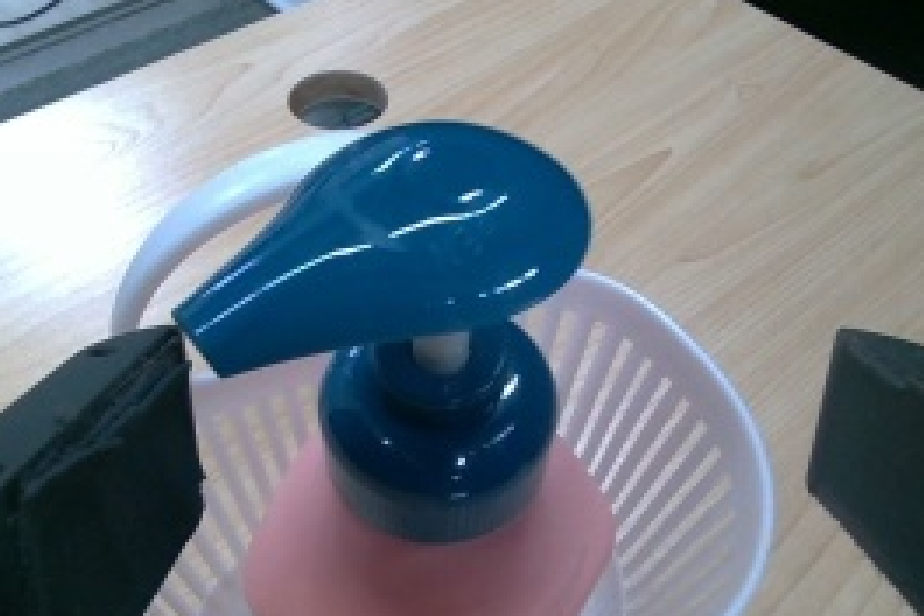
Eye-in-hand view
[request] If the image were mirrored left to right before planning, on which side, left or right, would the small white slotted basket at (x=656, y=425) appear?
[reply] left
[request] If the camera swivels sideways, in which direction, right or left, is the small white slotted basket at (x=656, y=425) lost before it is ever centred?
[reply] left
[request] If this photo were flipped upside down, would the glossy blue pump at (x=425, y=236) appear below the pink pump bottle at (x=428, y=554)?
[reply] yes
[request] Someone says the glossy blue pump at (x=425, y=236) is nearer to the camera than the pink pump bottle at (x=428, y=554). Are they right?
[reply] yes
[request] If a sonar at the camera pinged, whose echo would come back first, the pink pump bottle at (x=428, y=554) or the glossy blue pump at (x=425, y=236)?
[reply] the glossy blue pump
